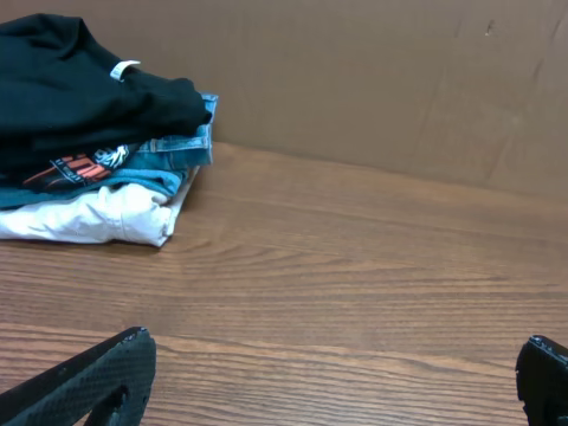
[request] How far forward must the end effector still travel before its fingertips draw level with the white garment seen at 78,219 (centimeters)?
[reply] Approx. 21.3 cm.
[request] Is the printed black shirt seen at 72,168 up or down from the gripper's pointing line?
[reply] Down.
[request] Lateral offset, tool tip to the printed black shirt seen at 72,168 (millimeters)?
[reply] Left: 226 mm.
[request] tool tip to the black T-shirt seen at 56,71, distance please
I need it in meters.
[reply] Approx. 0.436 m.
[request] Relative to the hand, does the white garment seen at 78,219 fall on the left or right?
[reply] Left.
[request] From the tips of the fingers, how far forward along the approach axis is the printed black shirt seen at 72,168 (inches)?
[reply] Approx. 9.3 in.
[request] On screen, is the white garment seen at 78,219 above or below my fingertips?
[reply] Above.
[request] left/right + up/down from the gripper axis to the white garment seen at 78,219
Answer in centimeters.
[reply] Left: 21.8 cm, then down: 7.3 cm.
